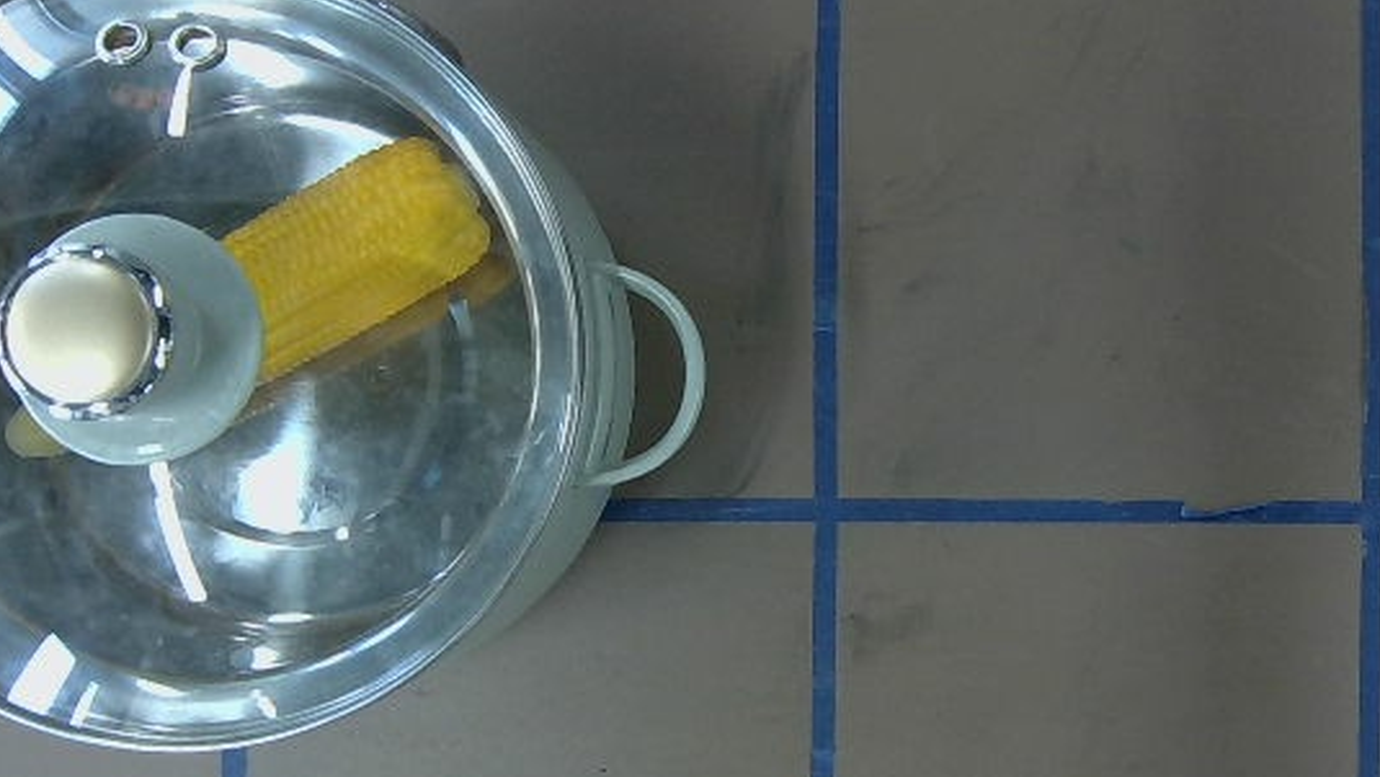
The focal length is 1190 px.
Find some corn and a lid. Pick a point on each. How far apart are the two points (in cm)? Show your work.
Corn: pixel (357, 249), depth ~ 40.4 cm
Lid: pixel (220, 584), depth ~ 43.2 cm
Gap across the image ~ 13.2 cm
Depth gap = 43.2 - 40.4 = 2.8 cm
Distance = sqrt(gap across the image**2 + depth gap**2) = sqrt(13.2**2 + 2.8**2) = 13.5 cm
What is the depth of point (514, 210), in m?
0.375
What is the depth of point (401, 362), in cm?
44.3
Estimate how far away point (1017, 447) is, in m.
0.508
